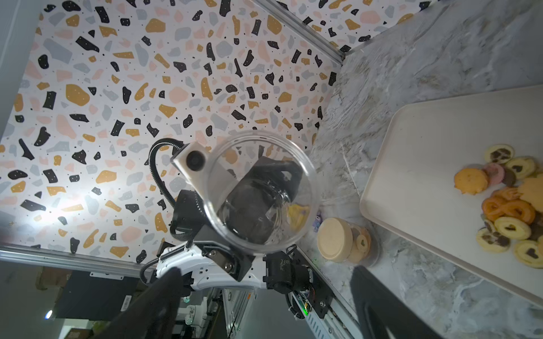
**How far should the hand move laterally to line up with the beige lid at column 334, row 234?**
5.3 in right, approximately.

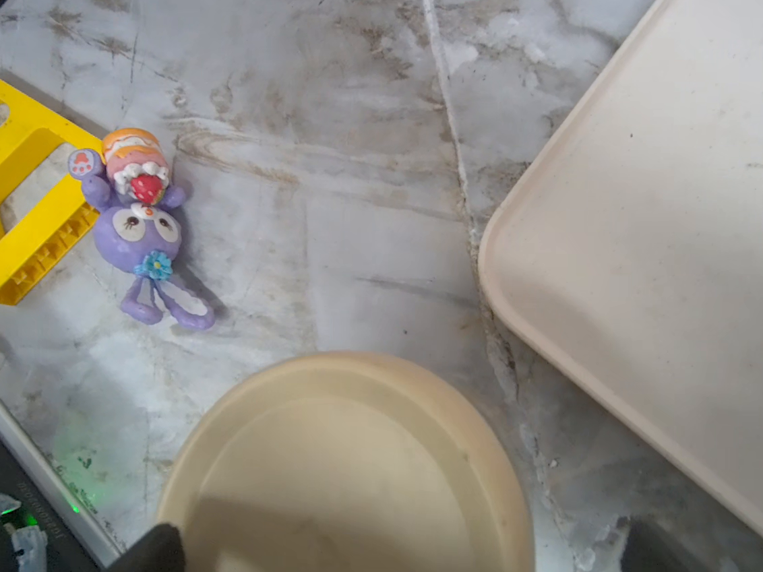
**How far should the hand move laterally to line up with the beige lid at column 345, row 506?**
0.5 in left, approximately.

